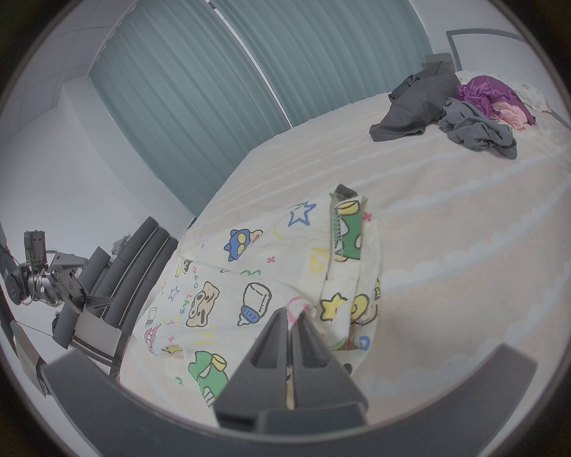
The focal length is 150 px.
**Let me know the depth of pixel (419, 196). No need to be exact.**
6 in

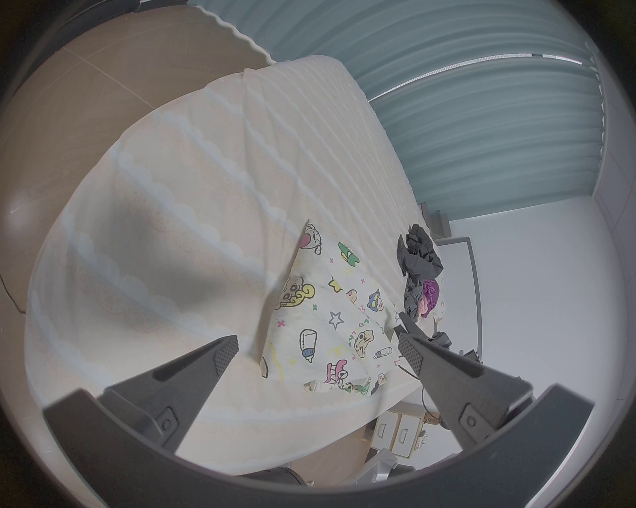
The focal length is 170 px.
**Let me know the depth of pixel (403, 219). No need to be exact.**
30 in

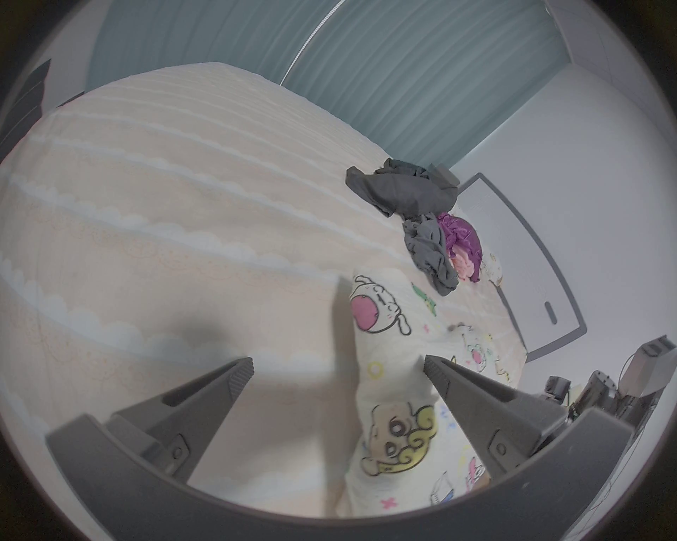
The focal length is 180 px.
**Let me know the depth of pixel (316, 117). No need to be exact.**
22 in

